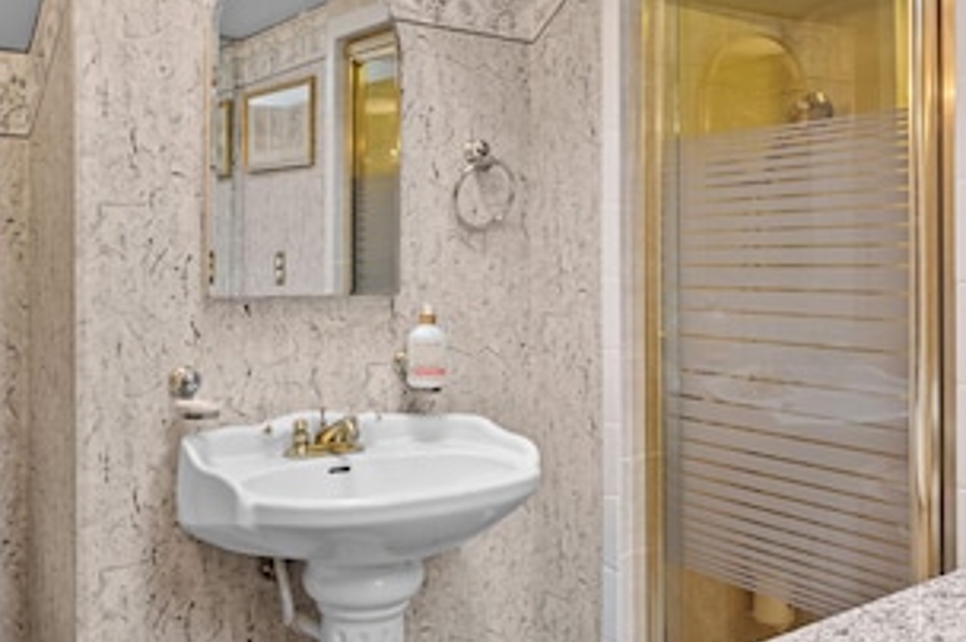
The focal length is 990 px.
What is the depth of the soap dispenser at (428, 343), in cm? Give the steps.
Endpoints: (426, 306), (426, 391)
Real size ≈ 18.9 cm
Size in the image = 391 − 306 = 85 px
Depth = focal length × real size ÷ size in the image = 990 × 18.9 ÷ 85 = 220.1 cm
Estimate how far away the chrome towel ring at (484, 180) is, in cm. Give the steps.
Endpoints: (483, 139), (483, 232)
Real size ≈ 22.5 cm
Size in the image = 232 − 139 = 93 px
Depth = focal length × real size ÷ size in the image = 990 × 22.5 ÷ 93 = 239.5 cm
